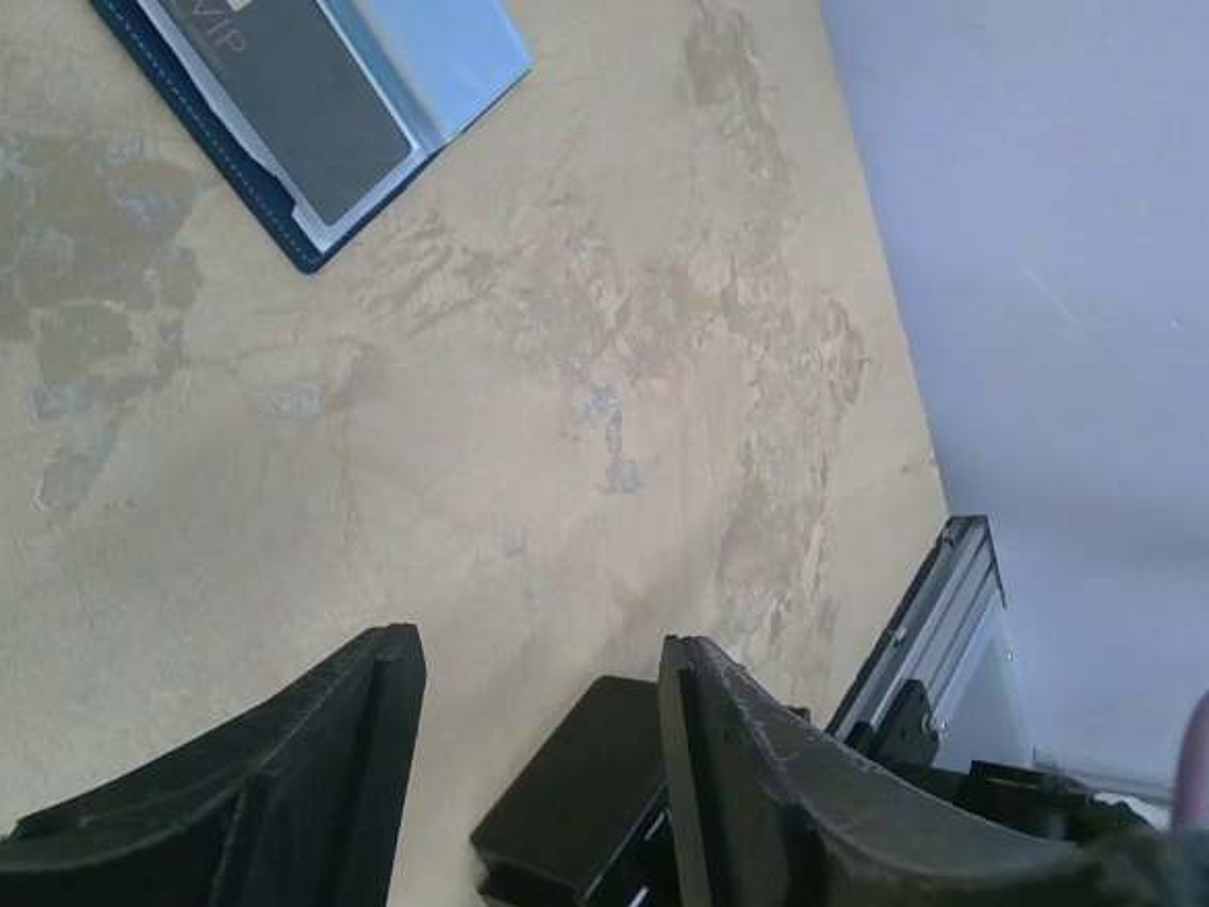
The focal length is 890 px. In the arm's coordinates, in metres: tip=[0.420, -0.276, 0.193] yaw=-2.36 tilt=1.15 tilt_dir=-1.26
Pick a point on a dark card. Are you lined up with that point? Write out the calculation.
Dark card: at (296, 83)
Spot straight below the gripper: (143, 620)
Offset right in the image ≈ 0.033 m
Offset up in the image ≈ 0.183 m
Image right, in the arm's axes = (cos(yaw), sin(yaw)) = (cos(-2.36), sin(-2.36)) = (-0.710, -0.704)
Image up, in the arm's axes = (-sin(yaw), cos(yaw)) = (0.704, -0.710)
Move = offset right × image right + offset up × image up = 0.033 × (-0.710, -0.704) + 0.183 × (0.704, -0.710) = (0.105, -0.153) m
Goal = tip + move = (0.420, -0.276) + (0.105, -0.153) = (0.525, -0.429) m
Length of the move = √(0.105² + (-0.153)²) = 0.186 m
Lined up (within 0.02 m)? 0.186 ≥ 0.02, so no
